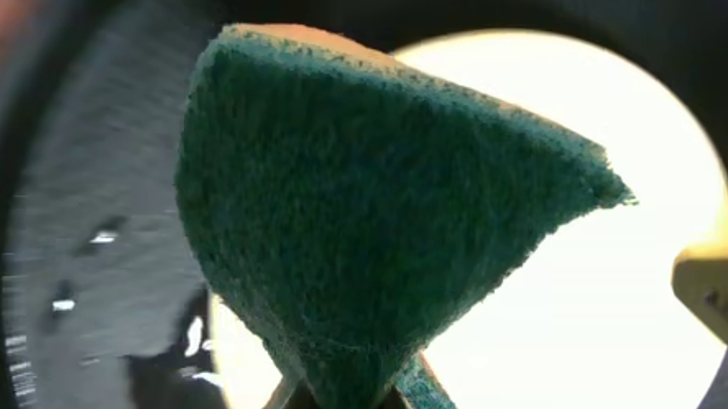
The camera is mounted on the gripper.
i need the depth for the sponge @ (375, 234)
[A] 2 centimeters
[B] 8 centimeters
[C] 14 centimeters
[D] 4 centimeters

B

Distance of pixel (518, 74) from the lens?
[A] 38 centimeters
[B] 19 centimeters

B

distance from the sponge @ (375, 234) to pixel (204, 222)?
[A] 3 centimeters
[B] 5 centimeters

A

How far away does pixel (345, 319) sit from the point where this was shot?
[A] 5 centimeters
[B] 8 centimeters
[C] 3 centimeters

B

Find the distance between pixel (483, 197) and the camera.
[A] 2 centimeters
[B] 4 centimeters
[C] 8 centimeters

C

